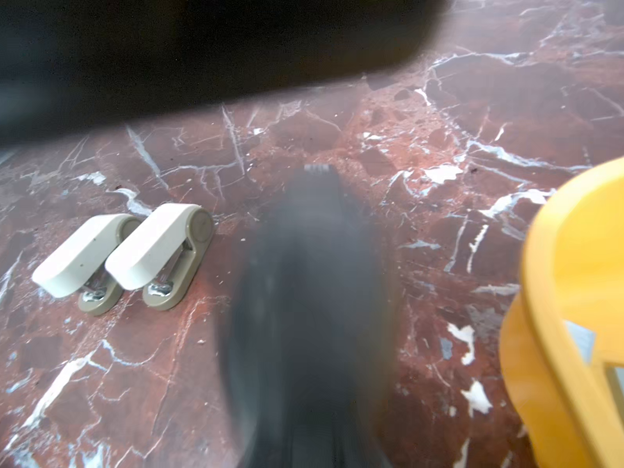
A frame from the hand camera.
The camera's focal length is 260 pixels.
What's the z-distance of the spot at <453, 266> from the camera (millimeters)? 142
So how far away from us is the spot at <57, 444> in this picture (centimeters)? 13.5
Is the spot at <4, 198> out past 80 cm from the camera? no
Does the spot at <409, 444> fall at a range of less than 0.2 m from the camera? yes
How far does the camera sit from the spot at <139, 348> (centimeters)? 15.6
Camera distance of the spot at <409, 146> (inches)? 7.9
